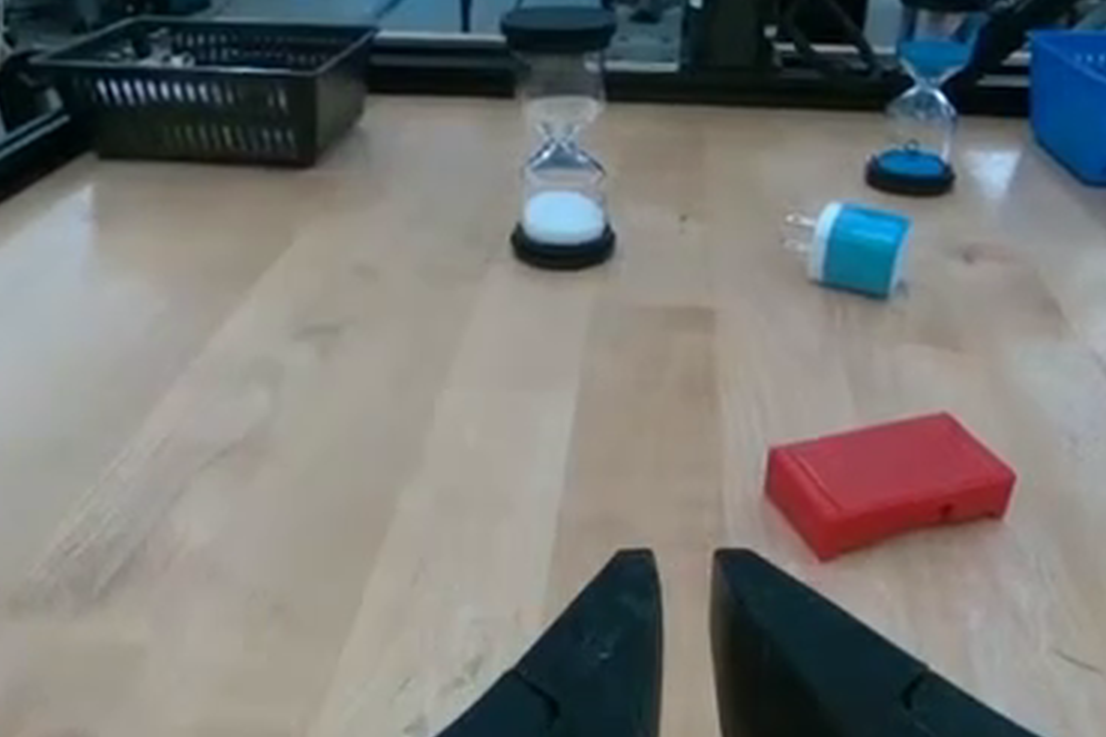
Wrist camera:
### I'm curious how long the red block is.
Roughly 67 mm.

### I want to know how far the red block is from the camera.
Roughly 268 mm.

